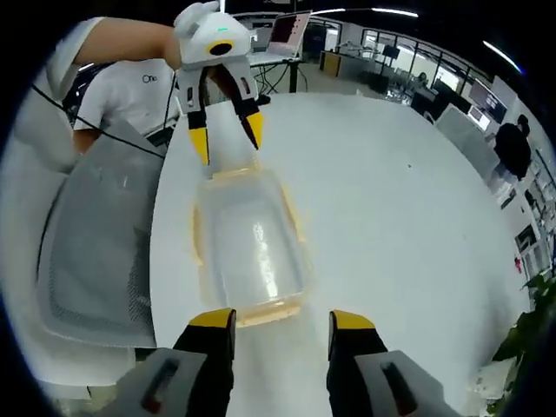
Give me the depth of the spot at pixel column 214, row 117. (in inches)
About 18.5 in from the camera.
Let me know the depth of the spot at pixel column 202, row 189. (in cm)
It's 30.9 cm away.
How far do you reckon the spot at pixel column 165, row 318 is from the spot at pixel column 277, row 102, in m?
I get 0.642 m.
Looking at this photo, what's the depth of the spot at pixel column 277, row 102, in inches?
20.4 in.
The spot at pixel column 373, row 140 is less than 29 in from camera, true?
yes
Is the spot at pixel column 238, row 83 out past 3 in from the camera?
yes
